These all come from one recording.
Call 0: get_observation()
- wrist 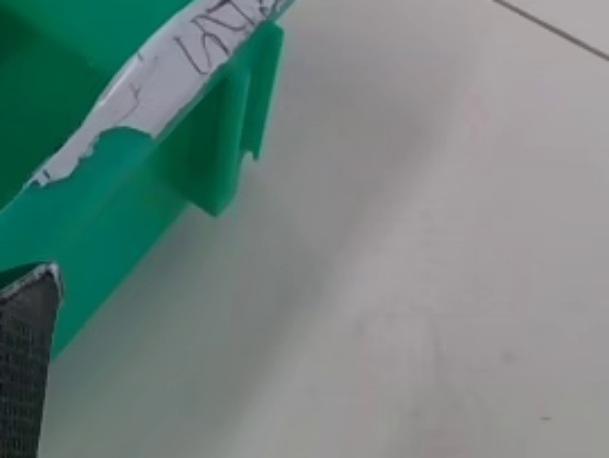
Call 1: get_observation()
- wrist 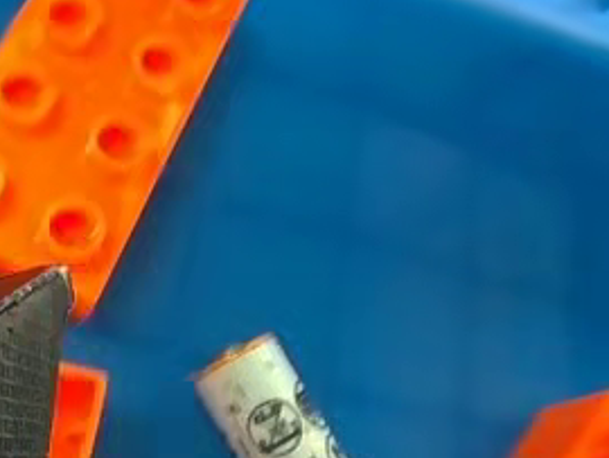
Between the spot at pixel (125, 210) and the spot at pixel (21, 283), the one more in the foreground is the spot at pixel (21, 283).
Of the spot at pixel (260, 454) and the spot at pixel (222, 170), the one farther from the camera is the spot at pixel (222, 170).
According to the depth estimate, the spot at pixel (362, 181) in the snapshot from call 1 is 162 millimetres from the camera.
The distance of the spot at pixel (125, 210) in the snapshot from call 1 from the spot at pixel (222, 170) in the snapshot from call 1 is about 28 millimetres.
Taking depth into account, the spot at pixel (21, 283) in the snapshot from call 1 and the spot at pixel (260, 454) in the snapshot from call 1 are 49 millimetres apart.
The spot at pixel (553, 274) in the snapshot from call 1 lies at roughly 171 millimetres from the camera.
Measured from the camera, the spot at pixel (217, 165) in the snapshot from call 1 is 150 millimetres away.
